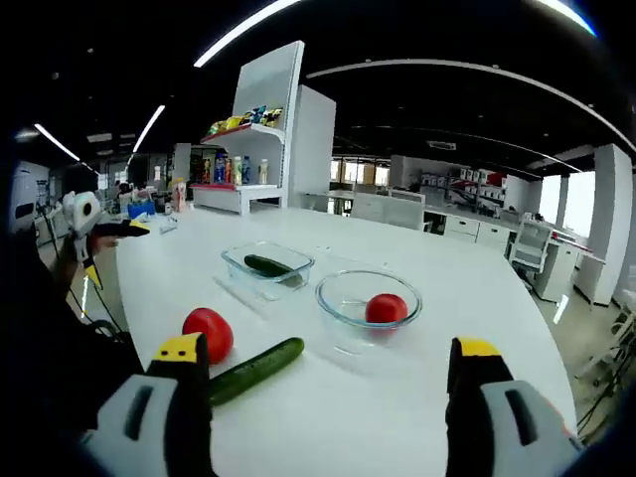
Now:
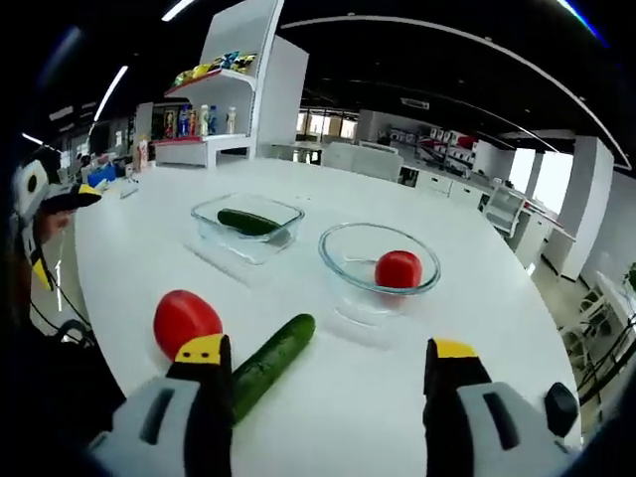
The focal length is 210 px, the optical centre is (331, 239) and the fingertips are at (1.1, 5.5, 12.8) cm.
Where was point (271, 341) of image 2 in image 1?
[266, 352]
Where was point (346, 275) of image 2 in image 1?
[333, 313]
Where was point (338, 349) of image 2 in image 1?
[321, 368]
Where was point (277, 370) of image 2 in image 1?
[266, 372]
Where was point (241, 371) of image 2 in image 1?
[238, 367]
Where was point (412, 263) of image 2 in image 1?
[396, 304]
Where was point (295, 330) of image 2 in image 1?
[287, 347]
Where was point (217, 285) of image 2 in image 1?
[238, 314]
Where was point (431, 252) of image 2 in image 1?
[417, 294]
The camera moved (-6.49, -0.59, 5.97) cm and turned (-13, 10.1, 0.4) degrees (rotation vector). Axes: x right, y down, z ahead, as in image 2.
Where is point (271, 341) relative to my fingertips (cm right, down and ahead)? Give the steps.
In image 1: (266, 352)
Lens distortion: too large to triangulate
Depth by eye ≈ 17.0 cm
Right of the camera ≈ -5.5 cm
Down from the camera ≈ 9.4 cm
From the fingertips = (right, down, depth) - fingertips = (-5.5, 9.4, 17.0) - (1.1, 5.5, 12.8) = (-6.6, 3.9, 4.2) cm
Between the fingers? no
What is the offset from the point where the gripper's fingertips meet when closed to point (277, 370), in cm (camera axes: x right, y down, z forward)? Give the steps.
In image 1: (266, 372)
Lens distortion: too large to triangulate
Depth by eye ≈ 15.1 cm
Right of the camera ≈ -4.7 cm
Down from the camera ≈ 11.3 cm
From the fingertips = (right, down, depth) - fingertips = (-4.7, 11.3, 15.1) - (1.1, 5.5, 12.8) = (-5.8, 5.8, 2.3) cm
Between the fingers? no
